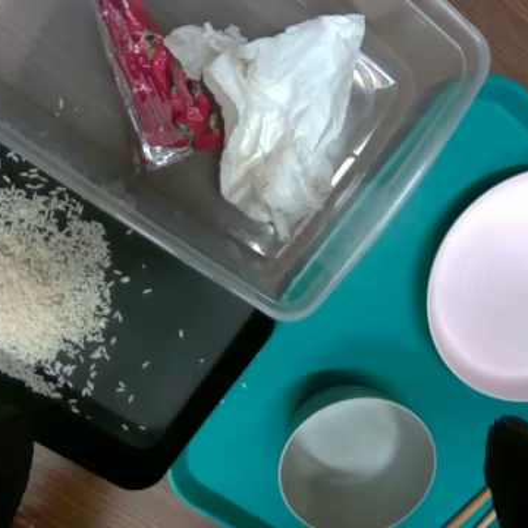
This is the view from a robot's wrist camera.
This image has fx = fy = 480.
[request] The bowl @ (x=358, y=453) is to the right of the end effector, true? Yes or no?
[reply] yes
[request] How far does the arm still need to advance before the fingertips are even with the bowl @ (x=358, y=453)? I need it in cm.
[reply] about 22.4 centimeters
